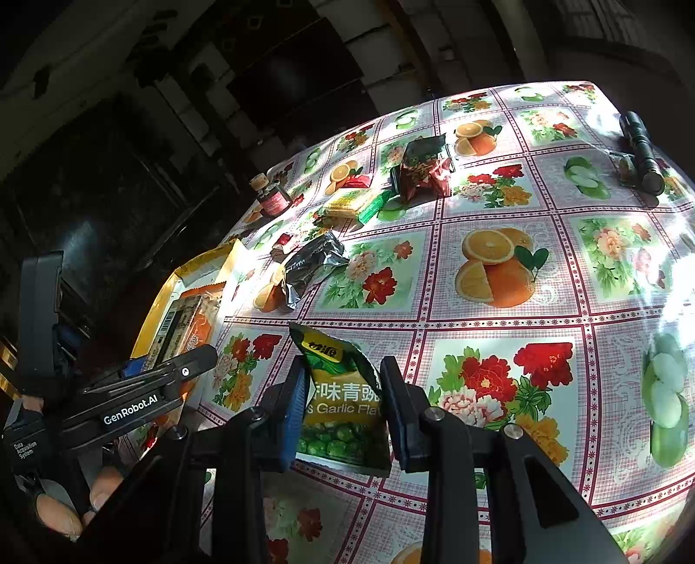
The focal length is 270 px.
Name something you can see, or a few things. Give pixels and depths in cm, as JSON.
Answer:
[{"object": "green pea bag", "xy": [343, 399], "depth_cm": 10.3}]

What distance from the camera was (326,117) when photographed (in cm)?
210.8

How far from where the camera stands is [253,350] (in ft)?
0.872

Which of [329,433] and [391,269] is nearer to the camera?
[329,433]

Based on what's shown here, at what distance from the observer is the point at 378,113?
6.554 ft

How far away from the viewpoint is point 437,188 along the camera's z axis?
0.911 feet

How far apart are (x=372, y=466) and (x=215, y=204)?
2.111 m

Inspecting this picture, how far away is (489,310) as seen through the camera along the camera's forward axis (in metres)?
0.168

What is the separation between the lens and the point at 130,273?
2.271 metres

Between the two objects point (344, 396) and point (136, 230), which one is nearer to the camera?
point (344, 396)

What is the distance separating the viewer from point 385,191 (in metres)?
0.322

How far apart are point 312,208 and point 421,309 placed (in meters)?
0.313

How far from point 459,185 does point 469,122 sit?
0.486ft

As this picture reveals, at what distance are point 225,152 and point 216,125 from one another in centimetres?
35.1

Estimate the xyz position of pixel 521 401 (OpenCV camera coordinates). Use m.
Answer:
(0.100, 0.061, 0.119)

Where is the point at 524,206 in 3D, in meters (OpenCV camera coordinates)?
(0.178, -0.086, 0.210)

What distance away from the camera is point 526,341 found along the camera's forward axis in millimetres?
140

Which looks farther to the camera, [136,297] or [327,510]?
[136,297]
